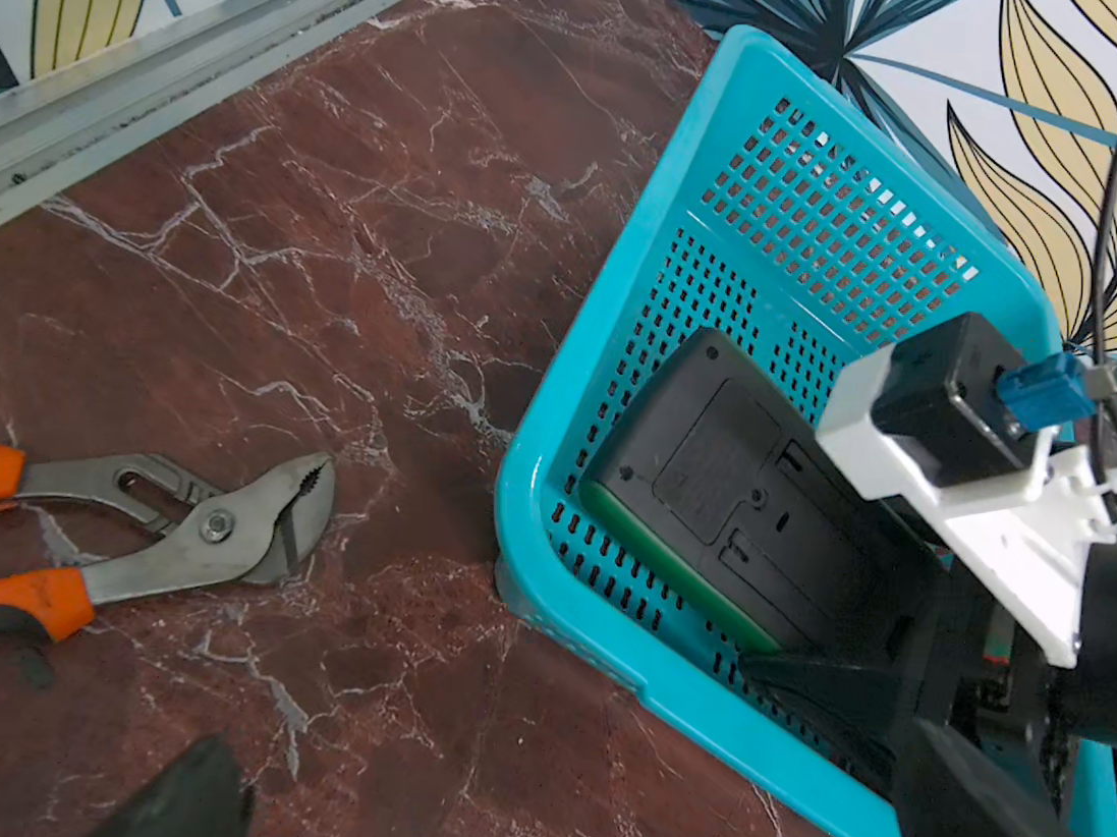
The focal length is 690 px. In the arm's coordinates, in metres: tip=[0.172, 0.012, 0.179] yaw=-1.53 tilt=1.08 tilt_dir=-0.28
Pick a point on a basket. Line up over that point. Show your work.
Basket: at (794, 240)
Going straight down, the gripper lands at: (303, 779)
Offset right in the picture ≈ 0.231 m
Offset up in the picture ≈ 0.273 m
Picture right, in the arm's axes = (cos(yaw), sin(yaw)) = (cos(-1.53), sin(-1.53)) = (0.041, -0.999)
Picture up, in the arm's axes = (-sin(yaw), cos(yaw)) = (0.999, 0.041)
Move = offset right × picture right + offset up × picture up = 0.231 × (0.041, -0.999) + 0.273 × (0.999, 0.041) = (0.282, -0.220) m
Goal = tip + move = (0.172, 0.012) + (0.282, -0.220) = (0.454, -0.208) m
Distance to move = √(0.282² + (-0.220)²) = 0.358 m
Lined up before the move (within 0.02 m)? 0.358 ≥ 0.02, so no
